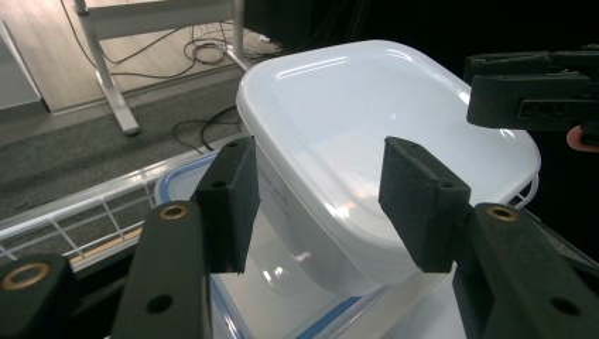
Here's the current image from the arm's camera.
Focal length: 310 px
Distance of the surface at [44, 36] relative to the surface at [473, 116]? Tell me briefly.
roughly 2.3 meters
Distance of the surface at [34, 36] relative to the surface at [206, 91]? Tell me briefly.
roughly 1.0 meters
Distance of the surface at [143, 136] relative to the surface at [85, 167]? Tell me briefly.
roughly 0.3 meters
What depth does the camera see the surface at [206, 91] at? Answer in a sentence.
I'd estimate 1.7 meters.
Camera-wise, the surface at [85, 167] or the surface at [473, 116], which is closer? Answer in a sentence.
The surface at [473, 116] is closest.
